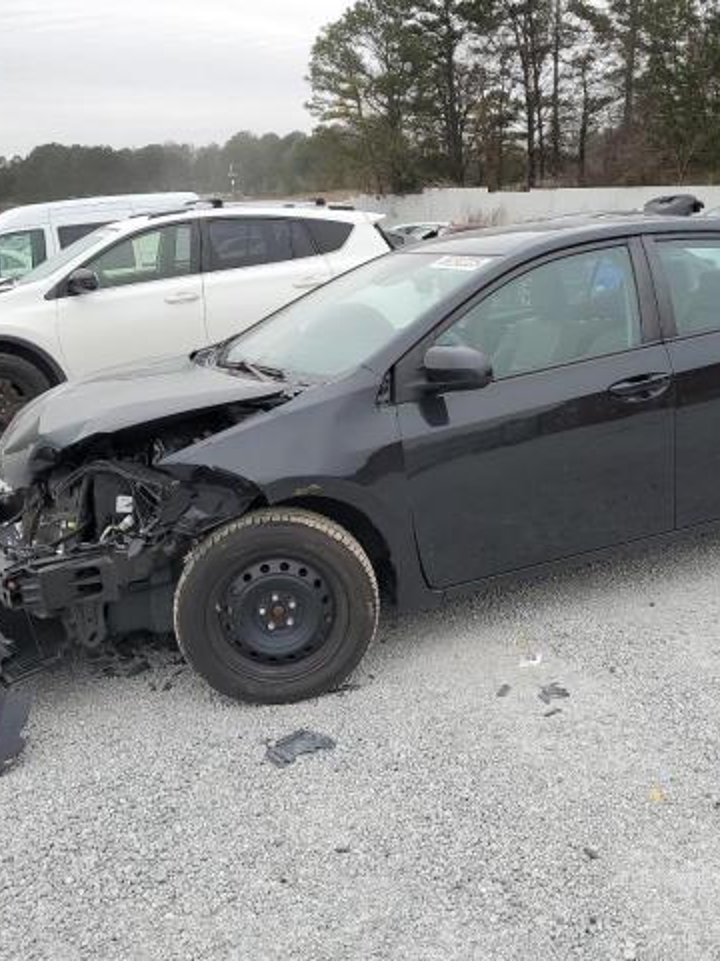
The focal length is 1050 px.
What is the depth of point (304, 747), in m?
3.56
